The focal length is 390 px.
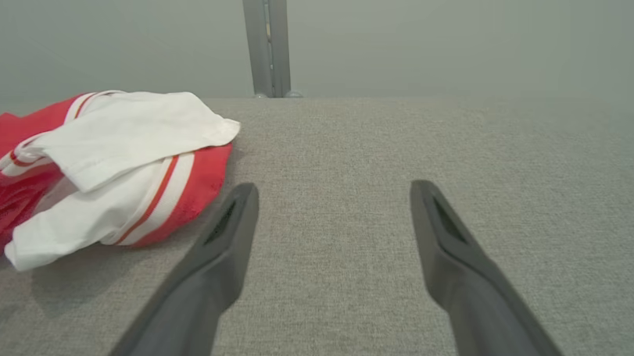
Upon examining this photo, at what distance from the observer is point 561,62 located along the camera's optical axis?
2.415 ft

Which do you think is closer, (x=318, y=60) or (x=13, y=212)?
(x=13, y=212)

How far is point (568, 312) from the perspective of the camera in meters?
0.207

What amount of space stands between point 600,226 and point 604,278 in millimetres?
50

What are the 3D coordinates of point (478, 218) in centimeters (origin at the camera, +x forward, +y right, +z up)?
(26.4, 11.0, -2.8)

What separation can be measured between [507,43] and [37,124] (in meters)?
0.744

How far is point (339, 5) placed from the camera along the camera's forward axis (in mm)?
670

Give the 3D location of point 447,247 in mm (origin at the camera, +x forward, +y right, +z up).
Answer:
(83, 28, -15)

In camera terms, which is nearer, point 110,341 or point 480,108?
point 110,341

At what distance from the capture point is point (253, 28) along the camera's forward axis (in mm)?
689

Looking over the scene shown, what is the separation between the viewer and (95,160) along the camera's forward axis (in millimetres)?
221

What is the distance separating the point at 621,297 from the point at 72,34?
2.760 ft

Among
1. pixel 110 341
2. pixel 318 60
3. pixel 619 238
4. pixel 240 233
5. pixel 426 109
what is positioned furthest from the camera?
pixel 318 60

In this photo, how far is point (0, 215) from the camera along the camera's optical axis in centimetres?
22.4

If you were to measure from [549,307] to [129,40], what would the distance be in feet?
2.456

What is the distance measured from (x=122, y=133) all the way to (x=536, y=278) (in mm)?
273

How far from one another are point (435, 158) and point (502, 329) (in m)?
0.268

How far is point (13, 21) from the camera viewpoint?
668mm

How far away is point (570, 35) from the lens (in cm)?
70.7

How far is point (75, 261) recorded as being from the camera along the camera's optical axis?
23.4 cm

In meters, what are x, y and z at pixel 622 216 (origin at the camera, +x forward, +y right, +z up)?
(0.267, 0.215, -0.027)

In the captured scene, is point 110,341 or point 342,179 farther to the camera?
point 342,179

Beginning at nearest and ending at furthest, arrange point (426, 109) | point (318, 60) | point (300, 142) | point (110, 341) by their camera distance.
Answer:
point (110, 341) → point (300, 142) → point (426, 109) → point (318, 60)
